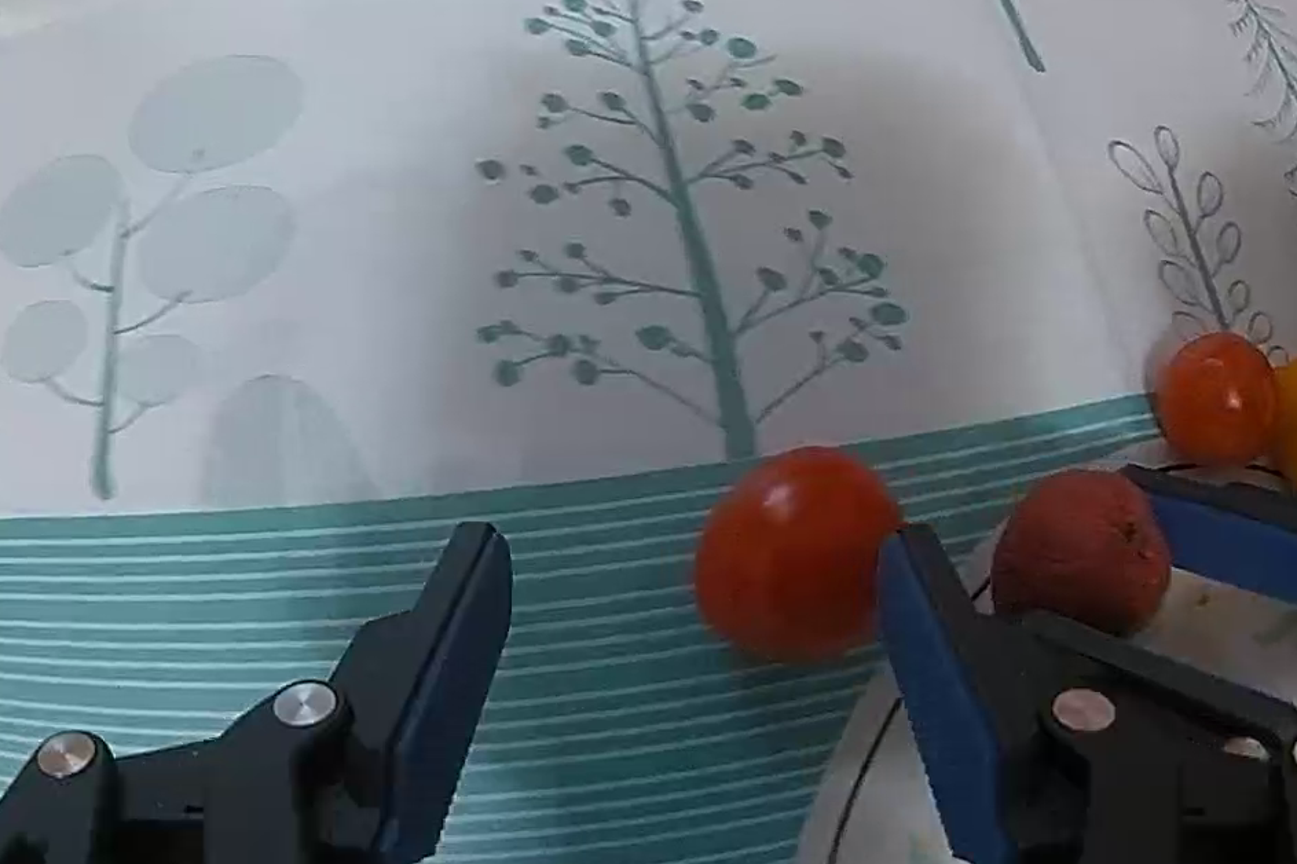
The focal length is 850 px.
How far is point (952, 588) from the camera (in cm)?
9.9
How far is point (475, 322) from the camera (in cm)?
15.9
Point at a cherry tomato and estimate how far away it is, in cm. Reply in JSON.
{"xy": [1219, 383], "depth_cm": 14.8}
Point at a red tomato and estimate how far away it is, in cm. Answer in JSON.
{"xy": [791, 544], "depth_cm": 12.5}
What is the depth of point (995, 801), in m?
0.067
